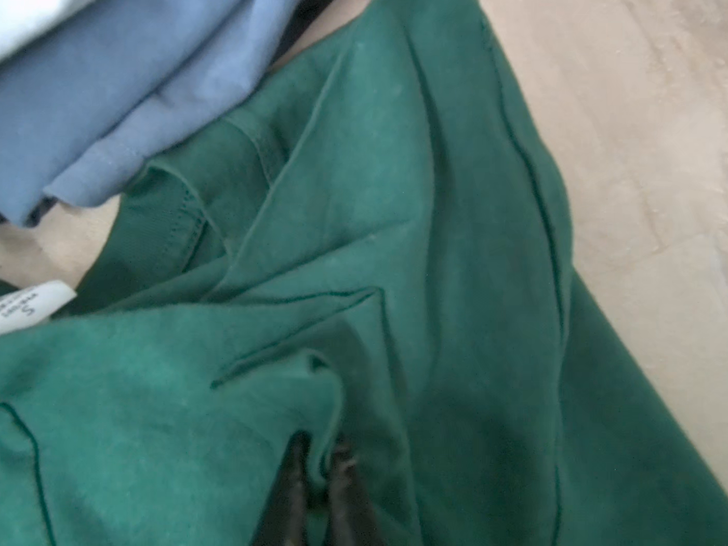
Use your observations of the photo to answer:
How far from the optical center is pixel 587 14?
6.74 inches

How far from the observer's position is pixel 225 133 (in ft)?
0.358

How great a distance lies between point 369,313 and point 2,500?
11.1cm

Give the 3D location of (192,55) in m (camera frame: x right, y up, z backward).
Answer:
(-0.057, 0.067, -0.107)

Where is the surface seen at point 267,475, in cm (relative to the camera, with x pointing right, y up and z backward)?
(-2.8, -5.3, -9.7)

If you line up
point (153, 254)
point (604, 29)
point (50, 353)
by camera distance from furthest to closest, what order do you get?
point (604, 29) > point (153, 254) > point (50, 353)

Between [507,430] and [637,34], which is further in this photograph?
[637,34]

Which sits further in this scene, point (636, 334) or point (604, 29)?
point (604, 29)

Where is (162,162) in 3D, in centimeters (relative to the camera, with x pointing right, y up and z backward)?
(-6.3, 3.2, -10.1)

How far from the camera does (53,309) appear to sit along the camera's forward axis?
91 millimetres

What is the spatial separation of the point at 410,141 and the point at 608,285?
10.1cm

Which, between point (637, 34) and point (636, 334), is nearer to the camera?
point (636, 334)

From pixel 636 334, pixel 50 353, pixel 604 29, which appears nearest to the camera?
pixel 50 353

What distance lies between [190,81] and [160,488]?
4.57 inches

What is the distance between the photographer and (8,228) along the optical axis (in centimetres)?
11.2

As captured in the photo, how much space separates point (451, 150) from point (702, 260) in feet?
0.382

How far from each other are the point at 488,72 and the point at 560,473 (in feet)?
0.413

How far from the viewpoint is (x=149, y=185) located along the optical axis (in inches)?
4.30

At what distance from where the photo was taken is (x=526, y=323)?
12.0 cm

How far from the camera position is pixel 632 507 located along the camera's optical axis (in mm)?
128

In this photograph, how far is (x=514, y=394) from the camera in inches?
4.69

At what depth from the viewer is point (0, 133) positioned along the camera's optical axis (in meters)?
0.089

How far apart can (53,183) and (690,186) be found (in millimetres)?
240
